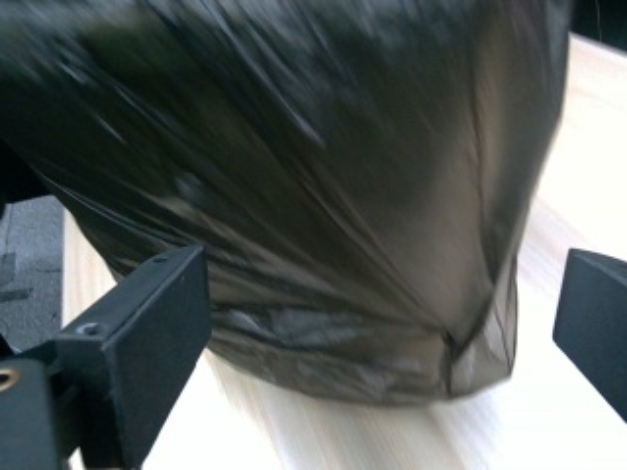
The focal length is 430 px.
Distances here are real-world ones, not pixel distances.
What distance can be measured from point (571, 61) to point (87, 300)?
508 millimetres

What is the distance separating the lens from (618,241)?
268 mm

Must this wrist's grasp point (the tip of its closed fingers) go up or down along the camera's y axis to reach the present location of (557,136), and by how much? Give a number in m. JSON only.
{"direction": "up", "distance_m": 0.094}

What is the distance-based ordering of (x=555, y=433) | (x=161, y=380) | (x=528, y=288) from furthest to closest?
(x=528, y=288), (x=555, y=433), (x=161, y=380)

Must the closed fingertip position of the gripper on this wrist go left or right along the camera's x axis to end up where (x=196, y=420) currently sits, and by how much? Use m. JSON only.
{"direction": "left", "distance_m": 0.079}

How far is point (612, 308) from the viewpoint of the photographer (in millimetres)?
76

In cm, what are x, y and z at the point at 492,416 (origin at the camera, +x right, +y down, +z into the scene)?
(9.1, 9.2, 21.0)

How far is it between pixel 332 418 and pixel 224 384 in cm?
6.6

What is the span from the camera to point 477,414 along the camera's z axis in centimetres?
21.2

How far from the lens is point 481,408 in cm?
21.3

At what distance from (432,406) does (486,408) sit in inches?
1.09

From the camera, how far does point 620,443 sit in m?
0.191

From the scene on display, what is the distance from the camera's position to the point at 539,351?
0.228 metres

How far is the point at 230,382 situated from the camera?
24.7cm

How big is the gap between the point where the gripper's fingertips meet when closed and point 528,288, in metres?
0.189

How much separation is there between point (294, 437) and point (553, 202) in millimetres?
240

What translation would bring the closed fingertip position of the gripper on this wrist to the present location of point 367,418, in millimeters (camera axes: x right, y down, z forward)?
(12, 87, 109)

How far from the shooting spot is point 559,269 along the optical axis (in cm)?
26.2

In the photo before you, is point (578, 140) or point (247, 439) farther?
point (578, 140)

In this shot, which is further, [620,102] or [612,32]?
[612,32]

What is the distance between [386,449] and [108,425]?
17.7cm

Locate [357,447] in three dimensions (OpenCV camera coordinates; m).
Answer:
(0.022, 0.107, 0.211)

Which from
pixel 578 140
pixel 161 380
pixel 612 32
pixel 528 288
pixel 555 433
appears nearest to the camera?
pixel 161 380

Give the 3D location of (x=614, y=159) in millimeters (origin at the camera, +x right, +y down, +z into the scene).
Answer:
(239, -60, 322)

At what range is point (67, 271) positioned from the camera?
330 millimetres

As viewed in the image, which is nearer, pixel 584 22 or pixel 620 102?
pixel 620 102

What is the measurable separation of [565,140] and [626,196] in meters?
0.076
